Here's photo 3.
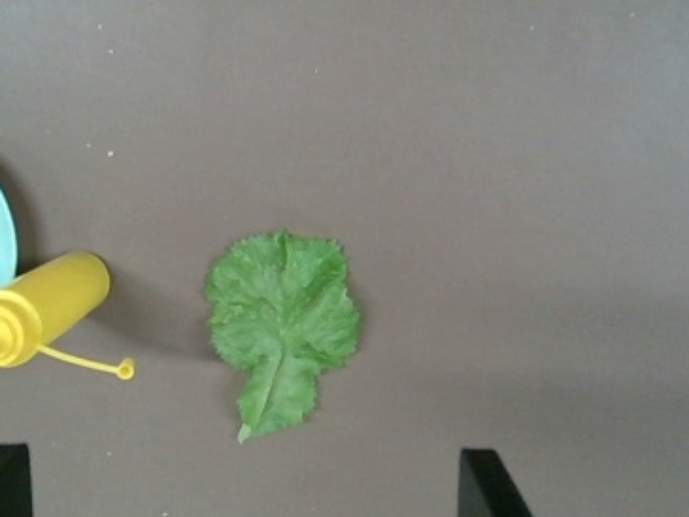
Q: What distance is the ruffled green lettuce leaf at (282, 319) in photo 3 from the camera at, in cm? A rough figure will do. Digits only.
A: 56
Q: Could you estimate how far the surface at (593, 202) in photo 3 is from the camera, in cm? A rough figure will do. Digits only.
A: 56
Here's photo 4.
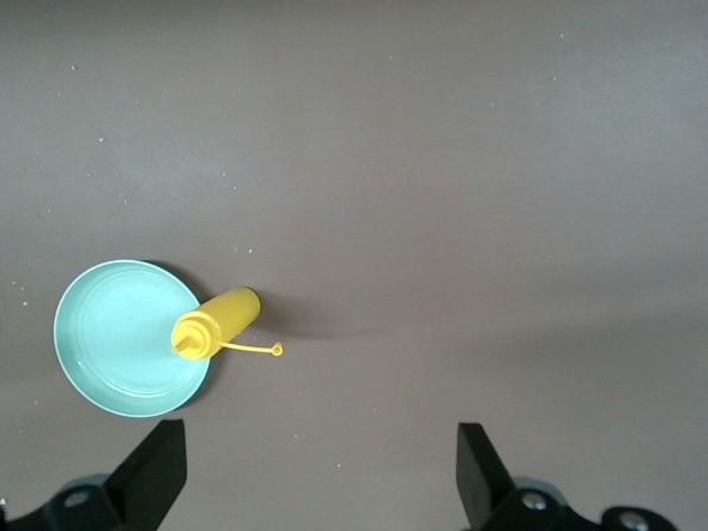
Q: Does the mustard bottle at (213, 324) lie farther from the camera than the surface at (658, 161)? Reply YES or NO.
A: NO
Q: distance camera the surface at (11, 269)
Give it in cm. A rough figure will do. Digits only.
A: 59
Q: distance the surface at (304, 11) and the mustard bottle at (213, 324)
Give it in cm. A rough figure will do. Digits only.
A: 36
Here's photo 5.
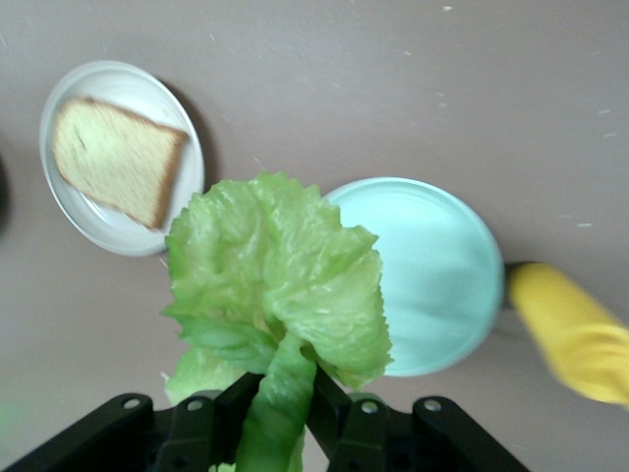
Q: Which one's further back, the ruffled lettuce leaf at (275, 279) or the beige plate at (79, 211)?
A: beige plate
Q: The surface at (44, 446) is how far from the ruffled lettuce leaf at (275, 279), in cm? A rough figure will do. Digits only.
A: 7
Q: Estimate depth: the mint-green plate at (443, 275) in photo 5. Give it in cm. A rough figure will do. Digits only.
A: 37
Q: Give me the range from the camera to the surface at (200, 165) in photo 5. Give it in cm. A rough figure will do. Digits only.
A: 39
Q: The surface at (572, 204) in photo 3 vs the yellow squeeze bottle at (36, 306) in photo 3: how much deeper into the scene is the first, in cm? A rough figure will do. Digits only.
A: 12
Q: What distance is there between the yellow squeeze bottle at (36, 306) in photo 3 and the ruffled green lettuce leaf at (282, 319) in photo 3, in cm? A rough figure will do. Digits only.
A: 19
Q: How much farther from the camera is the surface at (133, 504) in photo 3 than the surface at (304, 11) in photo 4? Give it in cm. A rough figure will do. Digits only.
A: 8
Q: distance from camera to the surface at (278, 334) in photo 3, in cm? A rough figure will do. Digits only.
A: 56
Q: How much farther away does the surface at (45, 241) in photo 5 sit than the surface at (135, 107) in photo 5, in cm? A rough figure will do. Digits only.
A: 8
